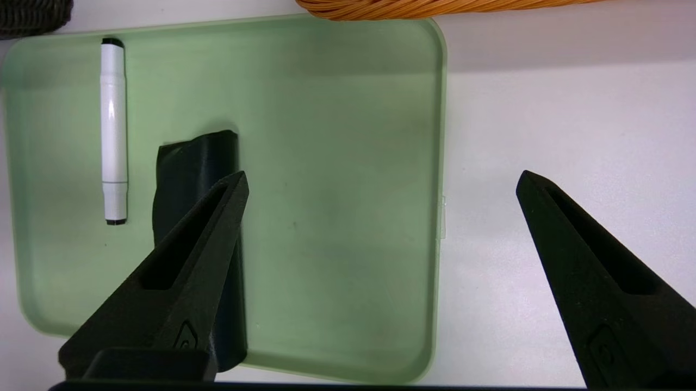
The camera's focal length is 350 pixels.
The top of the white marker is 1.6 cm above the tabletop.
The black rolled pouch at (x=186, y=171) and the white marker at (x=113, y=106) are 10.3 cm apart.
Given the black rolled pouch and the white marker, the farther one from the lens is the white marker.
